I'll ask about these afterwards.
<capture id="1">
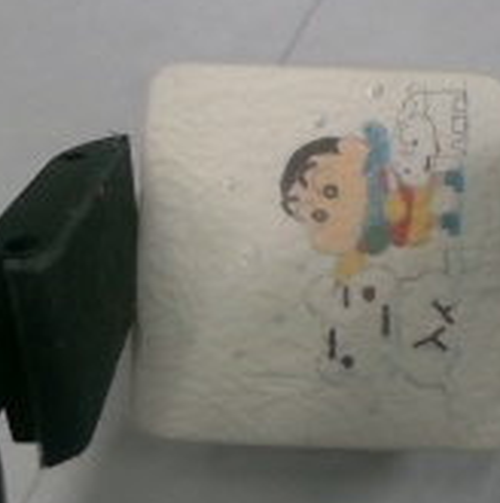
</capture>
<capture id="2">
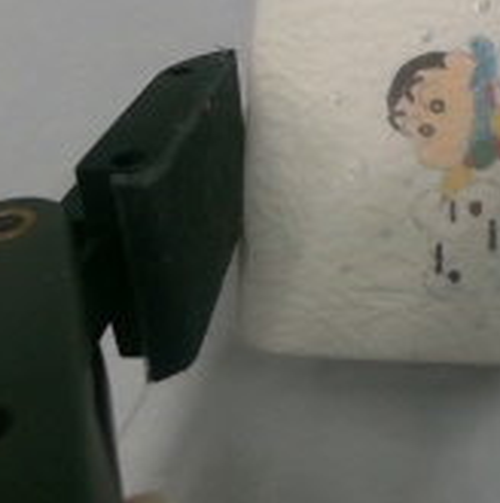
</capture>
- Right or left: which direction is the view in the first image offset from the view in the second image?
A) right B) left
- A
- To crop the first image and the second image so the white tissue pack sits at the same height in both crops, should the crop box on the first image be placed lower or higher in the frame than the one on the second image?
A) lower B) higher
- A
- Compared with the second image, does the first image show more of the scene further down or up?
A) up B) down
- A
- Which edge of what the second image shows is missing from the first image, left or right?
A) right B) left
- B
